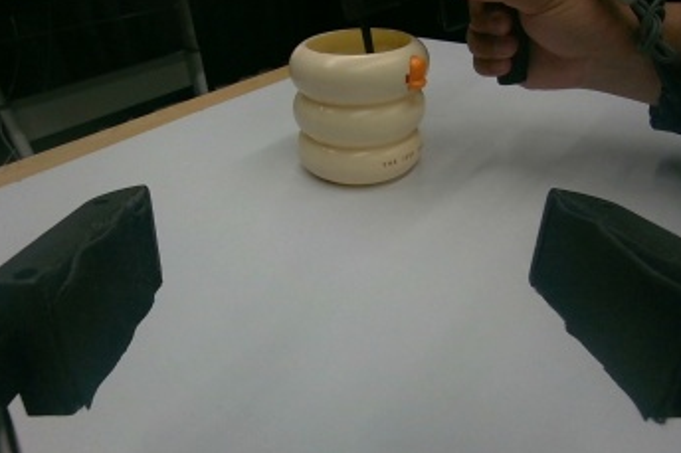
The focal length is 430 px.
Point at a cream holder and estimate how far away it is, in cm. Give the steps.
Location: (359, 101)
Edge pixels: (293, 106), (424, 106)
Size in the image = 424 - 293 = 131 px
Physical size ≈ 9.7 cm
Depth = focal length * physical size / size in the image = 430 * 9.7 / 131 = 31.8 cm
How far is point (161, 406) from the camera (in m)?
0.196
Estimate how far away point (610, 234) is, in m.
0.074
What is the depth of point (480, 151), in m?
0.379
